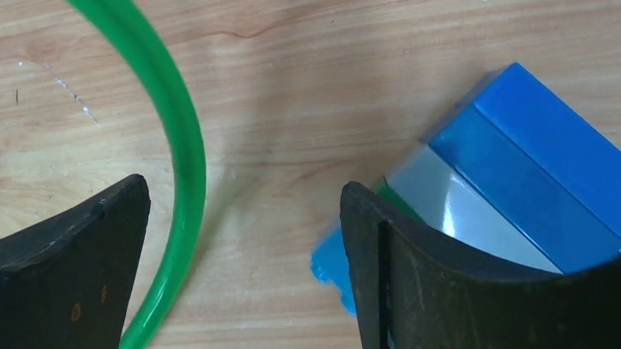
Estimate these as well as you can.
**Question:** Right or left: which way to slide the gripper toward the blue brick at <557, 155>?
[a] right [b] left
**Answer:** a

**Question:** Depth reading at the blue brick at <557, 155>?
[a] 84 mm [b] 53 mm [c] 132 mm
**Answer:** c

